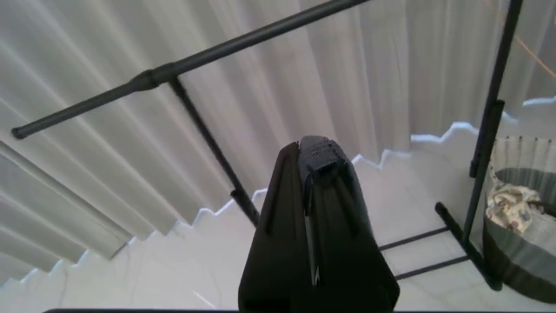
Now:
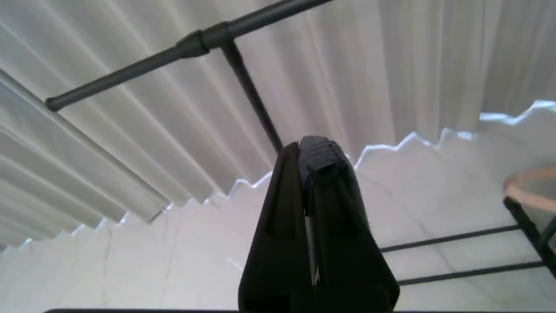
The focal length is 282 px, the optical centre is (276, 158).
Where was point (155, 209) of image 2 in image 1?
[116, 245]
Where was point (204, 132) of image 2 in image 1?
[166, 163]
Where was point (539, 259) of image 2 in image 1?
[464, 254]
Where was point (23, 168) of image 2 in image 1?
out of view
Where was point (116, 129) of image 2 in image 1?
[77, 164]
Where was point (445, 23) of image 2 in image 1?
[367, 61]
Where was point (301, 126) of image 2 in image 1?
[257, 154]
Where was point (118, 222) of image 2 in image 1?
[76, 262]
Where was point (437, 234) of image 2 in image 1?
[383, 242]
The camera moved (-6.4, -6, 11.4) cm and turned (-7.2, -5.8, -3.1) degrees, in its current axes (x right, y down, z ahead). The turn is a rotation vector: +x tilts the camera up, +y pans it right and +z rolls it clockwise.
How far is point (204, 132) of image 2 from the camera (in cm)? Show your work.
Match in image 1: (166, 163)
Lens distortion: small
Without the rotation = (166, 163) rotated by (7.2, 5.8, 3.1) degrees = (198, 123)
Shift in y = 123 − 132 = -9 px, too small to triangulate
Depth ≈ 143.7 cm
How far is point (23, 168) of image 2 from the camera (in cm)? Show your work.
Match in image 1: out of view, so can't triangulate
Depth ≈ 143.6 cm
